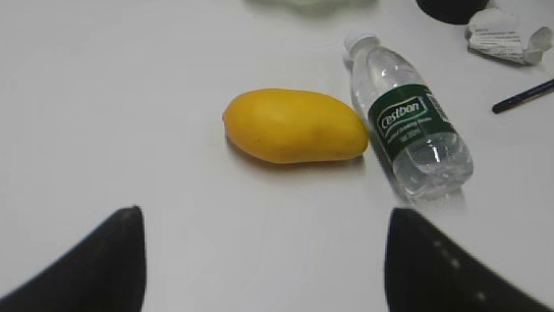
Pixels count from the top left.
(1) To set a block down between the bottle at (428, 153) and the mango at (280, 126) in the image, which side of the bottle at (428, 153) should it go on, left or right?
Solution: left
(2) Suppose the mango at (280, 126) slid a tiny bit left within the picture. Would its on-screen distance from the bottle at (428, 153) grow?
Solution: yes
